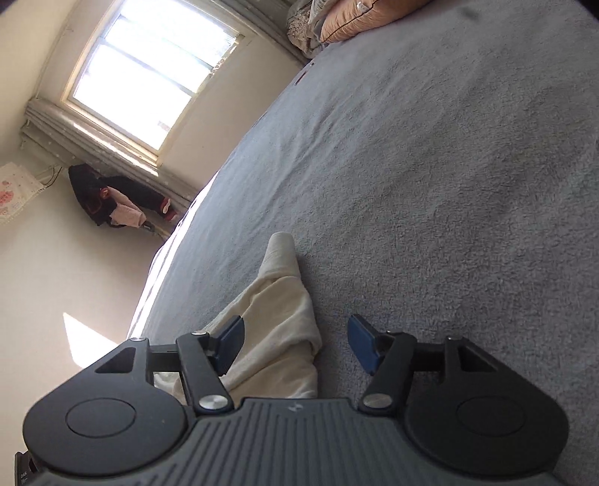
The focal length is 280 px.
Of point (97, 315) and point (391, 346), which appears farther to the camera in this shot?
point (97, 315)

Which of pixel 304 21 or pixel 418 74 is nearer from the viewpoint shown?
pixel 418 74

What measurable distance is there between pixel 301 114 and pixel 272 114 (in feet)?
1.551

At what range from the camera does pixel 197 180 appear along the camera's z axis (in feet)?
7.980

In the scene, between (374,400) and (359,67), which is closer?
(374,400)

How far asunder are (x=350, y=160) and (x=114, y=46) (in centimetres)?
288.2

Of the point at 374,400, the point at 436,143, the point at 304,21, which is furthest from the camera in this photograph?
the point at 304,21

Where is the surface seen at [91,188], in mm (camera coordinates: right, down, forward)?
(-1766, -561, 1894)

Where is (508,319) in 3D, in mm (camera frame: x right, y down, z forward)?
(83, 26, 82)

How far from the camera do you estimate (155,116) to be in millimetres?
2146

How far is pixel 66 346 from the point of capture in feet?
4.382

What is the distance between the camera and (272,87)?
198.4cm

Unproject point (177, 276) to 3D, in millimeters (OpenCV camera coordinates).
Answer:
(-326, 67, 723)

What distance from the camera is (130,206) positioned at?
2.079 metres

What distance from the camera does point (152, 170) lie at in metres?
2.221

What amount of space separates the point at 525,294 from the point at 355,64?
0.525 metres

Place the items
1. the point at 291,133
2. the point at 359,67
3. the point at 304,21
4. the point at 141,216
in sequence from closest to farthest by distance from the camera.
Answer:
the point at 359,67 < the point at 291,133 < the point at 304,21 < the point at 141,216

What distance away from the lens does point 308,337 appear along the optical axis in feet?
0.468

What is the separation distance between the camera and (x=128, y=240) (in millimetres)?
2274

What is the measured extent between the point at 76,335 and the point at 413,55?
87.50 inches

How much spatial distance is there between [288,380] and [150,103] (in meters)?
2.756

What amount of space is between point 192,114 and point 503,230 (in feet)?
8.254

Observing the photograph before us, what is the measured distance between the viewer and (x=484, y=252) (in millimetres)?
106
